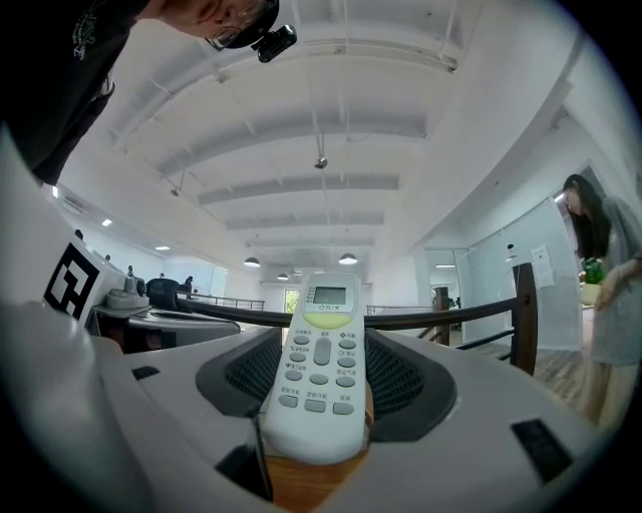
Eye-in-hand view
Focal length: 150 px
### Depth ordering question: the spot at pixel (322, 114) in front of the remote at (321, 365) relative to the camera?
No.

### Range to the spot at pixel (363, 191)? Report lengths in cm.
341 centimetres.

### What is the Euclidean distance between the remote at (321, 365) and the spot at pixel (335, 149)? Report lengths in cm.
309 centimetres.

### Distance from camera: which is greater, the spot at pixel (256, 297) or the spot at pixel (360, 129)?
The spot at pixel (256, 297).

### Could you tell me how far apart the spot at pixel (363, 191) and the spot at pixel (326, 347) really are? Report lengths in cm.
381 centimetres.

